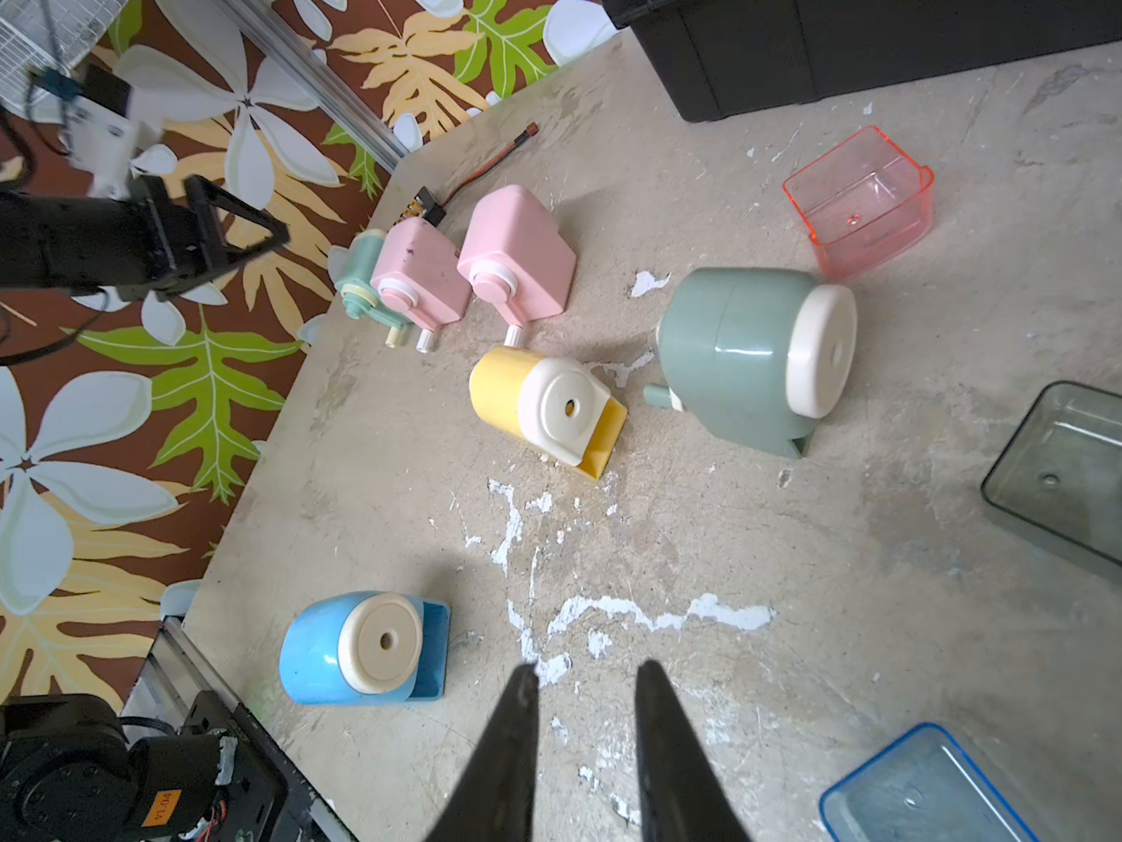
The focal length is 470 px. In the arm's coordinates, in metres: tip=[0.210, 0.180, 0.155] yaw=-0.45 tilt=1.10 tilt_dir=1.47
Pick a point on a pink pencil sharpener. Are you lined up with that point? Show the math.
Pink pencil sharpener: pixel (516, 263)
Going straight down, the gripper lands at: (782, 706)
Gap right in the picture ≈ -0.114 m
Gap up in the picture ≈ 0.256 m
Picture right, in the arm's axes = (cos(yaw), sin(yaw)) = (cos(-0.45), sin(-0.45)) = (0.900, -0.435)
Picture up, in the arm's axes = (-sin(yaw), cos(yaw)) = (0.435, 0.900)
Move = gap right · picture right + gap up · picture up = -0.114 · (0.900, -0.435) + 0.256 · (0.435, 0.900) = (0.009, 0.280) m
New position = tip + move = (0.210, 0.180) + (0.009, 0.280) = (0.219, 0.460) m
Length of the move = √(0.009² + 0.280²) = 0.280 m
Lined up (within 0.02 m)? 0.280 ≥ 0.02, so no
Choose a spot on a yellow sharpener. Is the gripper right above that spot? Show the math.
Yellow sharpener: pixel (539, 398)
Going straight down, the gripper lands at: (782, 706)
Gap right in the picture ≈ -0.070 m
Gap up in the picture ≈ 0.124 m
Picture right, in the arm's axes = (cos(yaw), sin(yaw)) = (cos(-0.45), sin(-0.45)) = (0.900, -0.435)
Picture up, in the arm's axes = (-sin(yaw), cos(yaw)) = (0.435, 0.900)
Move = gap right · picture right + gap up · picture up = -0.070 · (0.900, -0.435) + 0.124 · (0.435, 0.900) = (-0.009, 0.142) m
New position = tip + move = (0.210, 0.180) + (-0.009, 0.142) = (0.201, 0.322) m
Length of the move = √((-0.009)² + 0.142²) = 0.142 m
Lined up (within 0.02 m)? 0.142 ≥ 0.02, so no
